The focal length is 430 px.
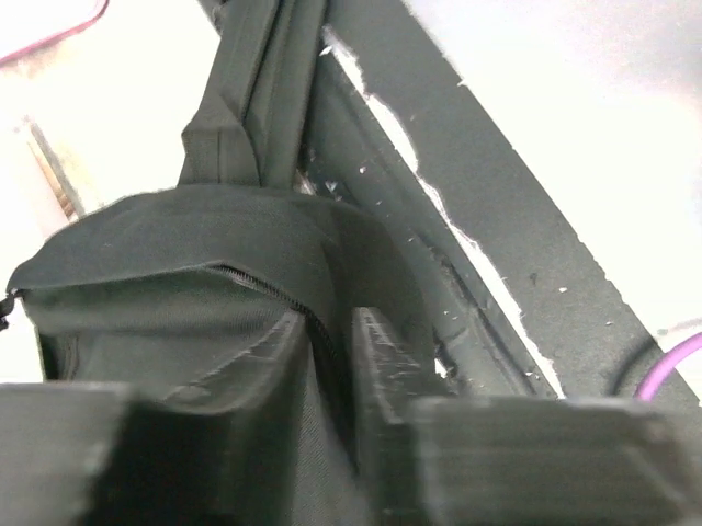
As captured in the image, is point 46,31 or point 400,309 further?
point 46,31

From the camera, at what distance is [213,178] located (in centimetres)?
27.1

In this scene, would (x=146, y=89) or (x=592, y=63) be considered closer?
(x=592, y=63)

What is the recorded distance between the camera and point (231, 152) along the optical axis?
272 millimetres

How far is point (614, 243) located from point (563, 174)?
0.05 m

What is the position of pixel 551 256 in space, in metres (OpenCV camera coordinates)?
(0.114, -0.005, 0.242)

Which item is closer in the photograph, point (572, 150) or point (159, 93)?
point (572, 150)

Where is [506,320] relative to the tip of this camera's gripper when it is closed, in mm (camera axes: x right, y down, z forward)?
(97, 14, 101)

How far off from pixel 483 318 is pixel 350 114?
0.15m

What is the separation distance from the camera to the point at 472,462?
0.04m

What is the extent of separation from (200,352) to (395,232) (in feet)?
0.46

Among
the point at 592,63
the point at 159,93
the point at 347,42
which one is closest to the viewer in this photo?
the point at 592,63

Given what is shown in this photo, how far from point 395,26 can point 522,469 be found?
11.56 inches

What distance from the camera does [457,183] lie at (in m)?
0.26

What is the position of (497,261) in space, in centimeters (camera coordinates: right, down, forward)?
(8.7, -0.3, 25.1)

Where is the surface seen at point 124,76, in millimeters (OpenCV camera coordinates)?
(-185, -156, 350)

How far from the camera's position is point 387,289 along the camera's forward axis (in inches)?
9.17

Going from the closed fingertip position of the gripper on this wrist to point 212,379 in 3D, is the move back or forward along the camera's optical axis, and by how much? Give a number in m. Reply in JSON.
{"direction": "back", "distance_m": 0.063}

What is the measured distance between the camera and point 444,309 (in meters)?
0.26

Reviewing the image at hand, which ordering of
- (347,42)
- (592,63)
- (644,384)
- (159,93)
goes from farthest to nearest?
(159,93) → (347,42) → (592,63) → (644,384)

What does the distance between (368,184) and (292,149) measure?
0.176 ft

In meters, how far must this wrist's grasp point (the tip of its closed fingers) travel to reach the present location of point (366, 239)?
0.09

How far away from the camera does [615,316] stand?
231 mm

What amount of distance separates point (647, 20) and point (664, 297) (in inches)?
5.88

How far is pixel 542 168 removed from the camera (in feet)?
0.80

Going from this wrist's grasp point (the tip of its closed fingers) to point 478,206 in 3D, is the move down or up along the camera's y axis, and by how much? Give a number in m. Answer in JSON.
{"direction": "up", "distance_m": 0.053}

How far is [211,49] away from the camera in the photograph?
0.32 meters
